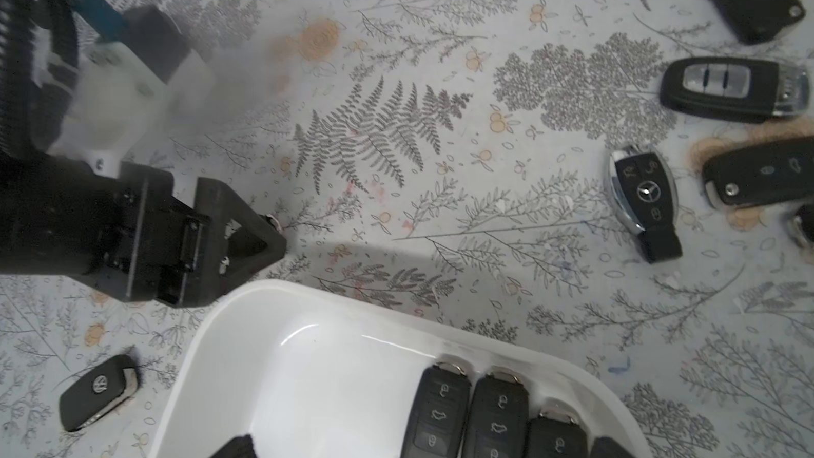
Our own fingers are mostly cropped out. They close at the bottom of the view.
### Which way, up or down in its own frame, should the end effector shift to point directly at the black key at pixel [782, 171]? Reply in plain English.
To aim directly at the black key at pixel [782, 171], the end effector must shift, in its own frame, up.

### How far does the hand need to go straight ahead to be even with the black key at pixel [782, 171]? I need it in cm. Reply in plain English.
The axial distance from the jaws to the black key at pixel [782, 171] is 14.0 cm.

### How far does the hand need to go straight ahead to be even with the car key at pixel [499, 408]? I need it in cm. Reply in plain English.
The axial distance from the jaws to the car key at pixel [499, 408] is 8.2 cm.

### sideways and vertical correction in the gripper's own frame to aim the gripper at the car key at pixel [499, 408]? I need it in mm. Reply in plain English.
In the tool frame, pointing the fingers straight at the car key at pixel [499, 408] calls for a shift of 45 mm to the right and 74 mm down.

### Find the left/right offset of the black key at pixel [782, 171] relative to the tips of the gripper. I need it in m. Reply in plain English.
I need to move sideways to line up with the black key at pixel [782, 171], and the move is 0.209 m to the right.

